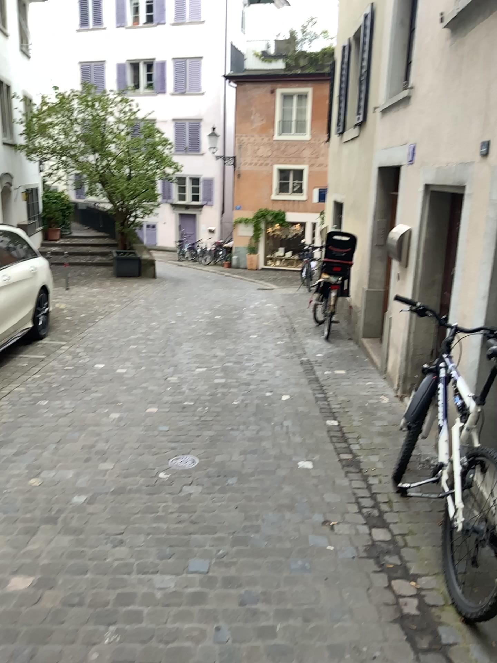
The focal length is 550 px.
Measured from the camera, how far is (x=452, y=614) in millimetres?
2148

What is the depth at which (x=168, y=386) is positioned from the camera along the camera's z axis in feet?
16.3

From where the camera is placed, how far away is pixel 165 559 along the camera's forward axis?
2.47 meters

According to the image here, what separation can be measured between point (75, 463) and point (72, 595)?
127 cm

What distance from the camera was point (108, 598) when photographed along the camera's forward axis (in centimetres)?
222

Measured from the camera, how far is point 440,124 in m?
3.67

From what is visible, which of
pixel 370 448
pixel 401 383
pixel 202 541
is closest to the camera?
pixel 202 541

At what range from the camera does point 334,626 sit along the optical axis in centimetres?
207

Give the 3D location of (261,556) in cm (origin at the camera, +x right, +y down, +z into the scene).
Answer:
(6, 106, 250)

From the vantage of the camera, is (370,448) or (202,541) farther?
(370,448)

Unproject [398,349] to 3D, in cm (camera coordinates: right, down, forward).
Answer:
(132, 22, 480)

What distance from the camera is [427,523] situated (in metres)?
2.78

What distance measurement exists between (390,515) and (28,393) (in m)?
3.20

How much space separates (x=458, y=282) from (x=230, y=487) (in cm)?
224

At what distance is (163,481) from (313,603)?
50.1 inches

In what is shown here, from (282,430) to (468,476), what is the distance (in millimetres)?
1684

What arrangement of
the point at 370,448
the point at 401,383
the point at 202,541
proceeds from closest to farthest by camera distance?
the point at 202,541 < the point at 370,448 < the point at 401,383

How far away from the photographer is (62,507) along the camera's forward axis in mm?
2910

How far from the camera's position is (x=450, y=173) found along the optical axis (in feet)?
11.9

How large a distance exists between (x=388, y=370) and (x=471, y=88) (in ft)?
7.91

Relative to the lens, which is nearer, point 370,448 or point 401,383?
point 370,448

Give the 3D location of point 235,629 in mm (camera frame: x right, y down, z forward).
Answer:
(-45, 1141, 2059)
